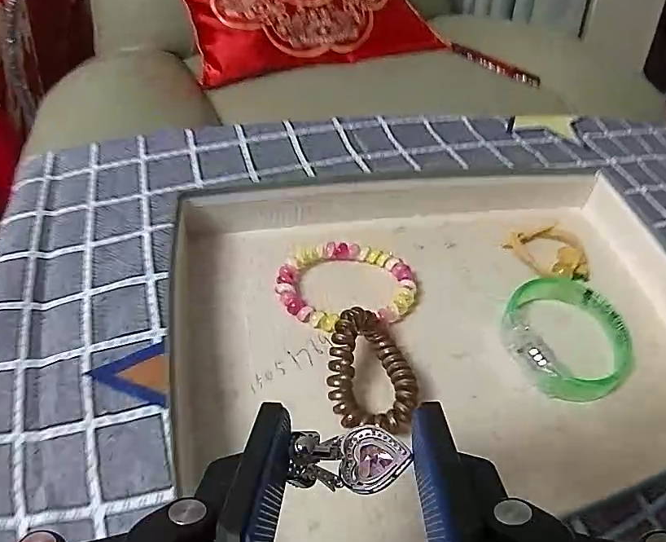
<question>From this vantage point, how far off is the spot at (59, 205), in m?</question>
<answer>About 0.315 m</answer>
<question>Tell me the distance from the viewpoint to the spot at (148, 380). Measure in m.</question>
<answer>About 0.226 m</answer>
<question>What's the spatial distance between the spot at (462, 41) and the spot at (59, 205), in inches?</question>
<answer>About 30.3 in</answer>
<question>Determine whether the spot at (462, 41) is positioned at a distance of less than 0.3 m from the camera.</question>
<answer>No</answer>
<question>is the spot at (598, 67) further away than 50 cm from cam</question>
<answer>Yes</answer>
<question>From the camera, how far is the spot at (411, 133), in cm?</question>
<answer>About 40.3 cm</answer>
